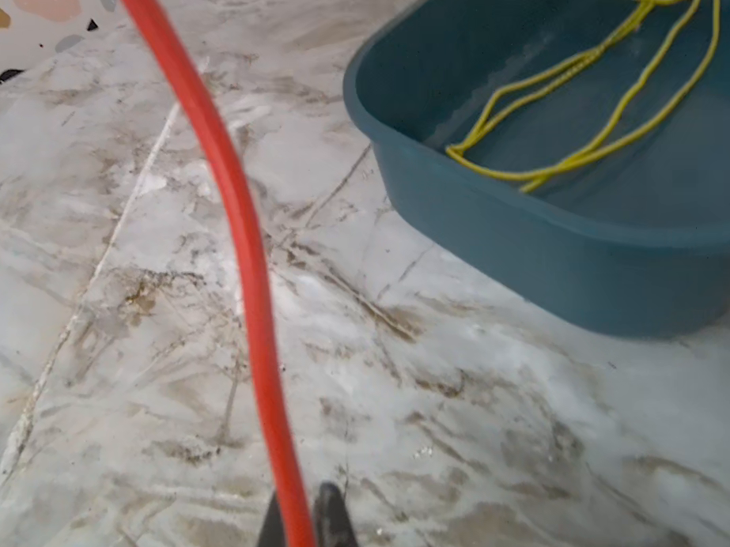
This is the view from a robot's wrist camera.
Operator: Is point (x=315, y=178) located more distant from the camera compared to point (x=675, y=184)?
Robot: Yes
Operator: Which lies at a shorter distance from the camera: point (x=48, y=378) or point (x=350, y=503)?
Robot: point (x=350, y=503)
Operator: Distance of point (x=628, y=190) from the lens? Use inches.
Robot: 9.4
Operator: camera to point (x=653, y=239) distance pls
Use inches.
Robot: 5.8
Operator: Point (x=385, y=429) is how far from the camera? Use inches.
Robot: 7.9
